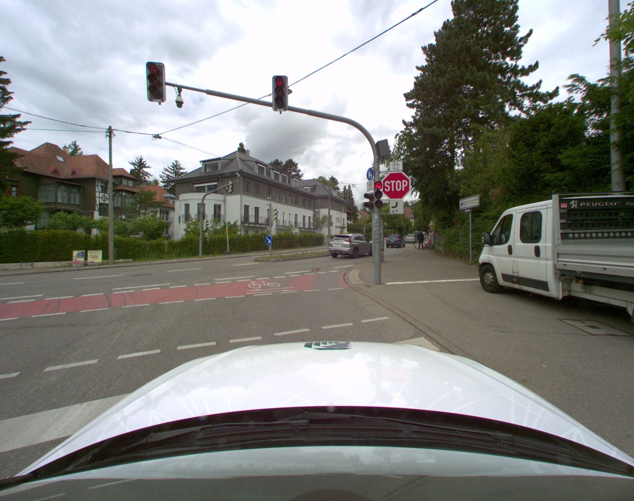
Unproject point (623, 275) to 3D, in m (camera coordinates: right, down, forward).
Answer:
(4.20, 0.33, 3.80)

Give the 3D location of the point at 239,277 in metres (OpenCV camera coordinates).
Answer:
(-2.85, 0.99, 10.59)

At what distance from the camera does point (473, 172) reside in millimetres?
14542

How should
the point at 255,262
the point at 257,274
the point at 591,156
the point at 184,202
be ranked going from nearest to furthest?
the point at 591,156
the point at 257,274
the point at 255,262
the point at 184,202

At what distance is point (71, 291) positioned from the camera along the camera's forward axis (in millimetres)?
8684

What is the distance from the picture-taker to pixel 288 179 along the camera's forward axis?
159 feet

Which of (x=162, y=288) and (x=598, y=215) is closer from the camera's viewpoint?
(x=598, y=215)

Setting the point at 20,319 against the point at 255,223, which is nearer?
the point at 20,319

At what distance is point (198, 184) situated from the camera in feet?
127

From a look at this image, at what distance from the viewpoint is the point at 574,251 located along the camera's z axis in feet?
14.9

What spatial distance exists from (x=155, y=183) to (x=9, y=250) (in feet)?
200

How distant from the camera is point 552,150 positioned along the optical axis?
8.25 m

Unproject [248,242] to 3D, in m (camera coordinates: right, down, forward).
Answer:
(-7.14, -0.92, 29.66)

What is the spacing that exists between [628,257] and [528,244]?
199 cm

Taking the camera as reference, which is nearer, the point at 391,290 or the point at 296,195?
the point at 391,290

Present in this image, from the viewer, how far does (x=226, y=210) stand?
1441 inches

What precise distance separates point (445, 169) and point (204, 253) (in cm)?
2151

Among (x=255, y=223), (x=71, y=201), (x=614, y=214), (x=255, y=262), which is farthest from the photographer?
(x=71, y=201)

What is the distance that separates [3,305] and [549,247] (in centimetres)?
1200

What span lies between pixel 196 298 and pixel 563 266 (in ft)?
25.4

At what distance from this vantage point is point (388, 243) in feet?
106

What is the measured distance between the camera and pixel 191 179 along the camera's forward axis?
128 feet

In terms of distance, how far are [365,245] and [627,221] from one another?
1546 cm
